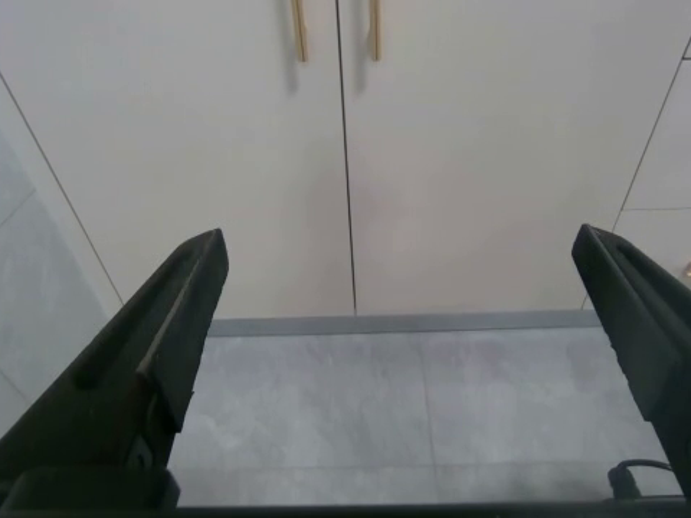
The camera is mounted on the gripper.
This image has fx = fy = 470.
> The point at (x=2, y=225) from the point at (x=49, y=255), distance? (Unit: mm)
91 mm
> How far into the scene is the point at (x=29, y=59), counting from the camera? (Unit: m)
0.534 m
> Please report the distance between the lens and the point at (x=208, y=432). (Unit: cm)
82.6 cm
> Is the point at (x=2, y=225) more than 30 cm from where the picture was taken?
Yes
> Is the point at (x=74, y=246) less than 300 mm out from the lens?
No
